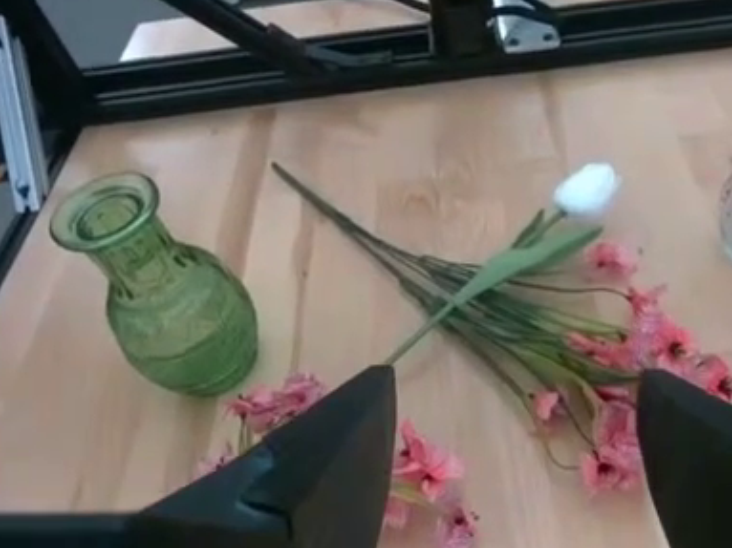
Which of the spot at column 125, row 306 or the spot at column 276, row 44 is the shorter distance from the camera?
the spot at column 125, row 306
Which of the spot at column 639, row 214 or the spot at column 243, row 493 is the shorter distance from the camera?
the spot at column 243, row 493
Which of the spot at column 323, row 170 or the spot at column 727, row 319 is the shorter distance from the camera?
the spot at column 727, row 319
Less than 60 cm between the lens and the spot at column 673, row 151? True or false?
true
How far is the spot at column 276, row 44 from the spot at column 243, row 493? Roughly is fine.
53 cm
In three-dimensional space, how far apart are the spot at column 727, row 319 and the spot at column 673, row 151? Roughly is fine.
16 cm
